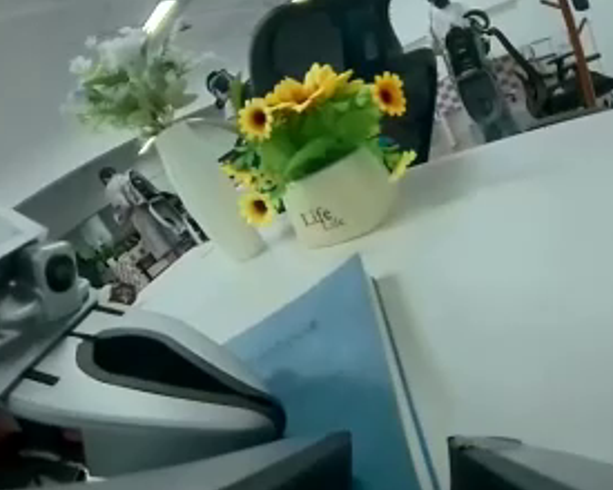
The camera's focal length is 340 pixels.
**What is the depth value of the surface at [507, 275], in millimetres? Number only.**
164

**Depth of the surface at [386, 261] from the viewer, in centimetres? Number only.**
26.0

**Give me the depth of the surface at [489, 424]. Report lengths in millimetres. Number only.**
100

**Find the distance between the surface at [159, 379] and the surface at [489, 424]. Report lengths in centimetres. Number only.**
14.5

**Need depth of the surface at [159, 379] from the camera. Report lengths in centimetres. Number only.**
15.1

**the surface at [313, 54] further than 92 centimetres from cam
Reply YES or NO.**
NO

